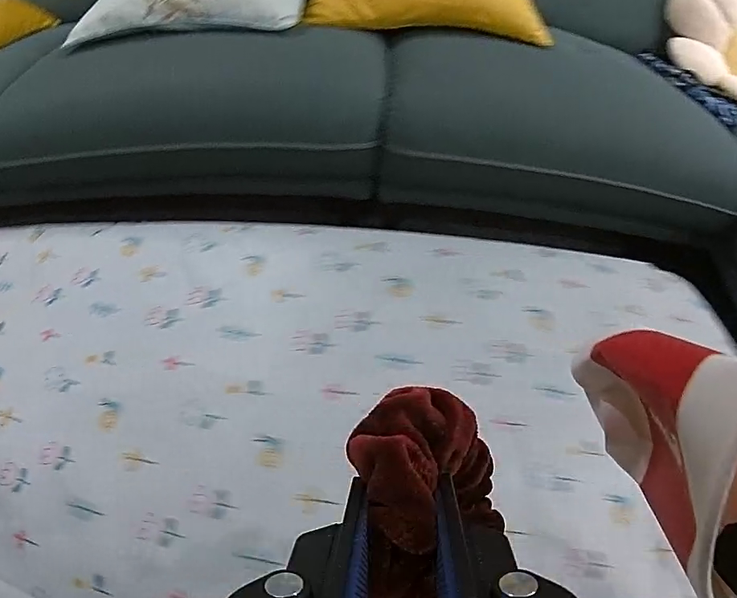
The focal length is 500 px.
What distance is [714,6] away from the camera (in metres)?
0.88

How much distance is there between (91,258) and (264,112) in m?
0.41

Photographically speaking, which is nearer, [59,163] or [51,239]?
[51,239]

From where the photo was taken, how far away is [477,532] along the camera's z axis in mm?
88

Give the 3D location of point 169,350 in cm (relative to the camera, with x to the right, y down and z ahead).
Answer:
(-12.0, 2.8, 28.0)

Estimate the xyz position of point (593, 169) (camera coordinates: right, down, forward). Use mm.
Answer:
(345, -211, 700)

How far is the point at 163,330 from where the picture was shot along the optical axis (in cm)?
29.0

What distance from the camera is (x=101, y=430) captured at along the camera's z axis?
241 millimetres

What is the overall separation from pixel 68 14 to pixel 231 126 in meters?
0.82

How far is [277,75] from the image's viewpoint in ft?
2.18

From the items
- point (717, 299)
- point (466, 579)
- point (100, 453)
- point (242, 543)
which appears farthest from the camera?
point (717, 299)

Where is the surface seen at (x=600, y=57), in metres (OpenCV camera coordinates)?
(0.443, -0.495, 0.820)

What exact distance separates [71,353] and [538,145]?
0.65 meters

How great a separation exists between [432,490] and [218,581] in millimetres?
151

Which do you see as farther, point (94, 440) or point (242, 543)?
point (94, 440)

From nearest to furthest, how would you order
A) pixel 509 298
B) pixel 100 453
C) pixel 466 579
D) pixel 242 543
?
pixel 466 579 < pixel 242 543 < pixel 100 453 < pixel 509 298

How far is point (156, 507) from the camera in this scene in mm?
217

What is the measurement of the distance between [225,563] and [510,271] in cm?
26.7

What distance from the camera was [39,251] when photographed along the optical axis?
0.33 metres

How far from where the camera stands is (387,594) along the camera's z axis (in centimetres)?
10.2

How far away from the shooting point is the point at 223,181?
0.72 metres

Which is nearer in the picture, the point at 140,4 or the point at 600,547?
the point at 600,547

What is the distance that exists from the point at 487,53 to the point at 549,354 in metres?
0.62
